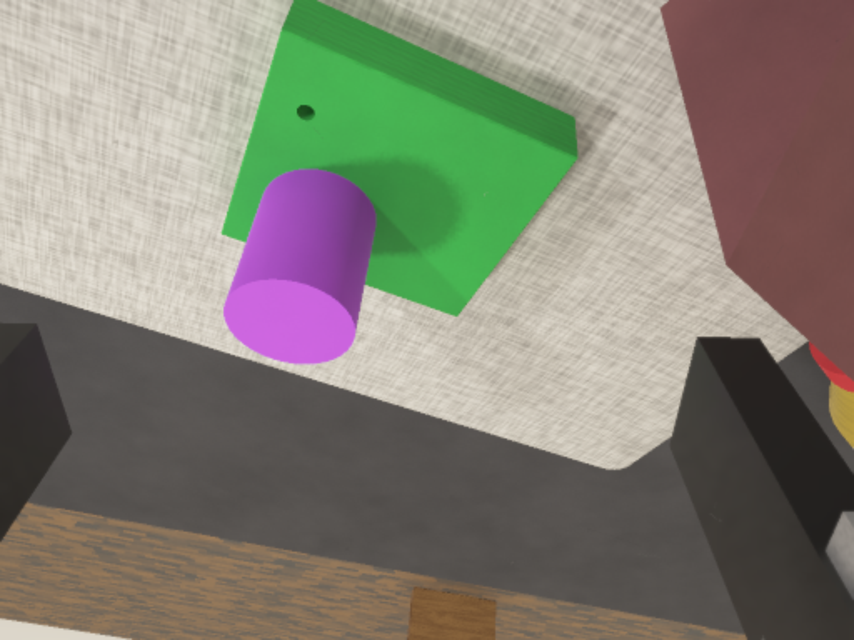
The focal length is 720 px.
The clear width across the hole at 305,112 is 0.5 centimeters.
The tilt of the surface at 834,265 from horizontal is 49 deg.
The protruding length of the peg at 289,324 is 4.4 centimeters.
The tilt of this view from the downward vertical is 50 deg.
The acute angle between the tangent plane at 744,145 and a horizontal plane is 90 deg.
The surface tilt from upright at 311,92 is 90 deg.
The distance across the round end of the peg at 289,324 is 3.5 centimeters.
